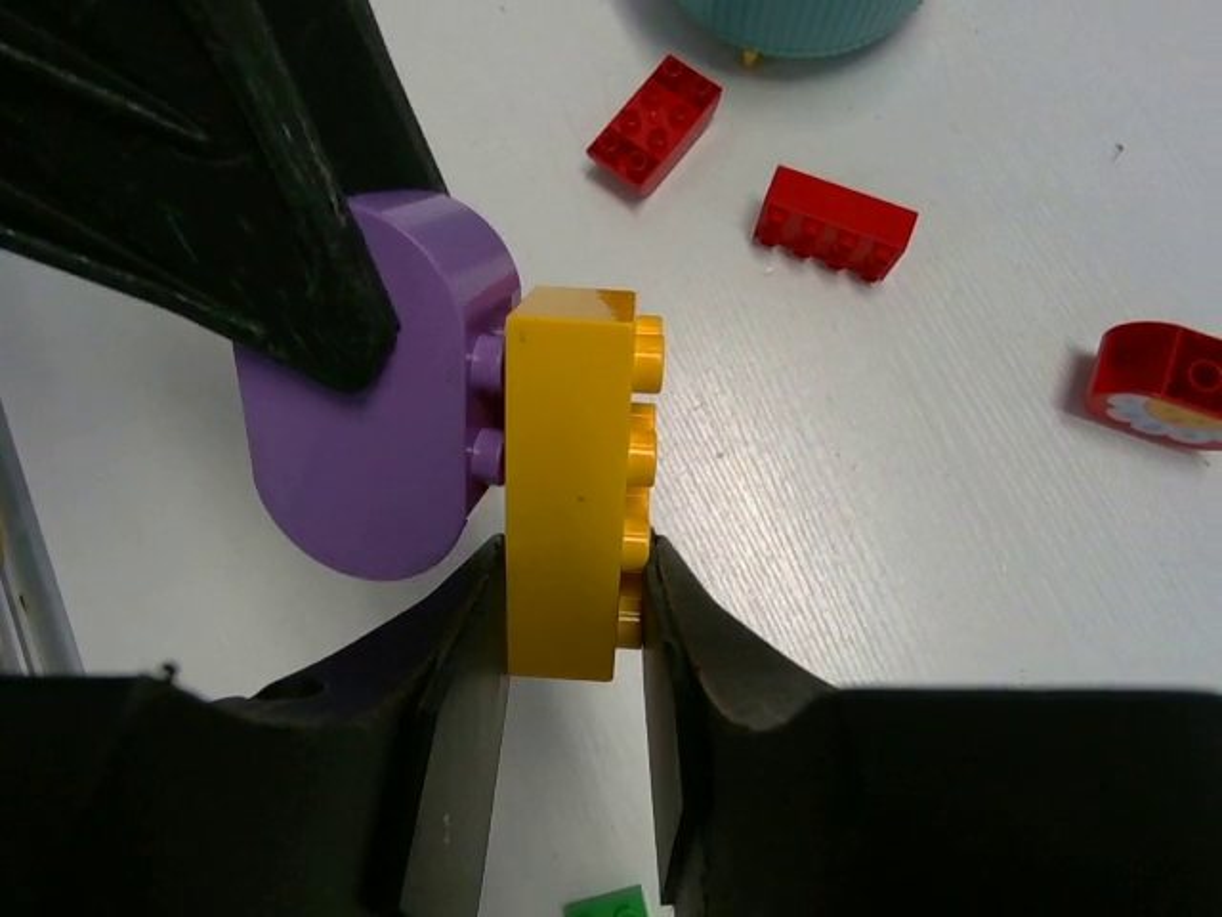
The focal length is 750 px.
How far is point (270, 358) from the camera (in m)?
0.119
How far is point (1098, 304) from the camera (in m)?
0.338
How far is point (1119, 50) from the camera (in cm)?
36.0
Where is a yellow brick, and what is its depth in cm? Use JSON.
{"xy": [579, 348], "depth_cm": 11.1}
